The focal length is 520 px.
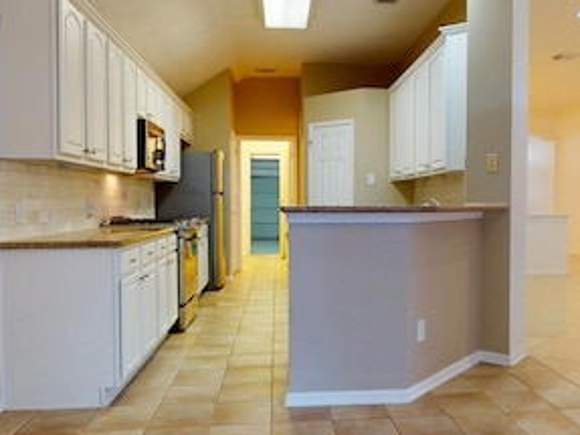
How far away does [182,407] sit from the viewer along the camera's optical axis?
293cm

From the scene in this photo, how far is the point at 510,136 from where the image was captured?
332 centimetres

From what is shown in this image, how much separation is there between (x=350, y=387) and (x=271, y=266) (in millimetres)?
6158

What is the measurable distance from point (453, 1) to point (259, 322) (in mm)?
3452

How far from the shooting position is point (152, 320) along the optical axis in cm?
367

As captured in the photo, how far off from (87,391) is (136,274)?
2.35 ft

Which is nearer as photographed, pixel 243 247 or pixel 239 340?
pixel 239 340

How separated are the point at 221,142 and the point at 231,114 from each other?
18.1 inches

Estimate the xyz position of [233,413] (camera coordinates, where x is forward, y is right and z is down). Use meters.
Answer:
(2.82, -0.29, 1.04)

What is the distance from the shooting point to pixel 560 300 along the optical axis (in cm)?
543

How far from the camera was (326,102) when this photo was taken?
657 cm

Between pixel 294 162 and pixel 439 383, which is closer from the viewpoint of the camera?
pixel 439 383

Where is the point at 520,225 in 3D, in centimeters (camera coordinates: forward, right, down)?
(341, 158, 6)

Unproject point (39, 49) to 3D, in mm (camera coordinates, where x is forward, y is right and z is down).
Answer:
(2961, -1334, -905)

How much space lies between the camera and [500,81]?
336 centimetres

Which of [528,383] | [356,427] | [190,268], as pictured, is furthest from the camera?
[190,268]

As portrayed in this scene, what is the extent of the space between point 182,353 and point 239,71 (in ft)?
16.1

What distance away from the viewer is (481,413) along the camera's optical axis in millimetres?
2660

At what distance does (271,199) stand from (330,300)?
473 inches

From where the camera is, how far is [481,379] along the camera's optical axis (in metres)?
3.16

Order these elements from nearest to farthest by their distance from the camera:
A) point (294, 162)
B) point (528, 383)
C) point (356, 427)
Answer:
point (356, 427) < point (528, 383) < point (294, 162)

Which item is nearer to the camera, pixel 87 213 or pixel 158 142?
pixel 87 213

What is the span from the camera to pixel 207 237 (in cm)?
646
